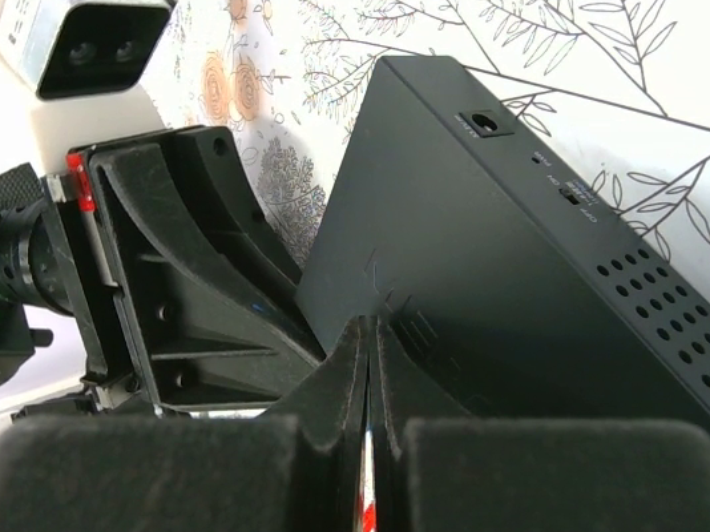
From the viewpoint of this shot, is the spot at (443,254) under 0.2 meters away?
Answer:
yes
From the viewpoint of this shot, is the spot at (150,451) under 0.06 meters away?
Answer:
yes
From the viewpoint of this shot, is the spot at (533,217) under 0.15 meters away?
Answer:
yes
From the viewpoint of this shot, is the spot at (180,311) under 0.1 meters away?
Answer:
no
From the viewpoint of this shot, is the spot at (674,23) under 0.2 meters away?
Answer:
yes
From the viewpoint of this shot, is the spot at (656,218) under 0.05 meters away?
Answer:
no
